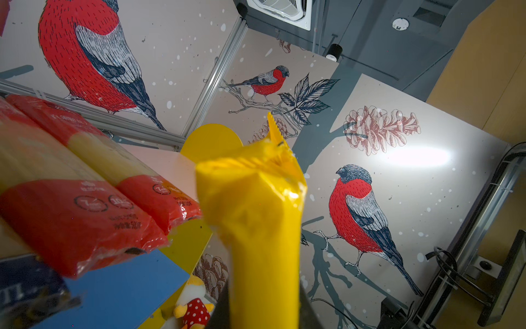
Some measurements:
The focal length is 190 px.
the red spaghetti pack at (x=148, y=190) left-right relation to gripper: Left.
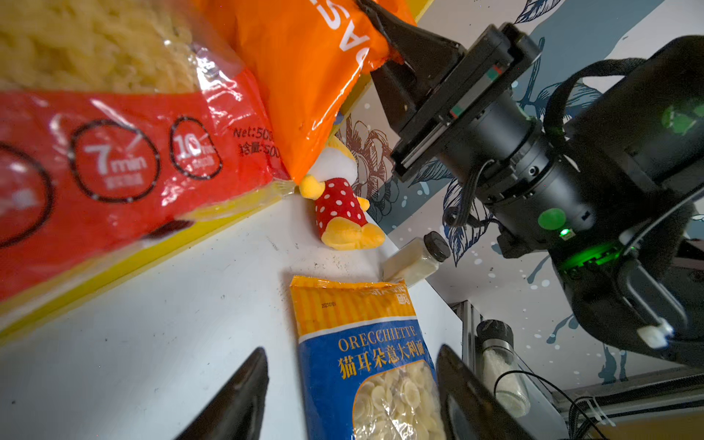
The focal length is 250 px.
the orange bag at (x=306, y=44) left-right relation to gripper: Left.
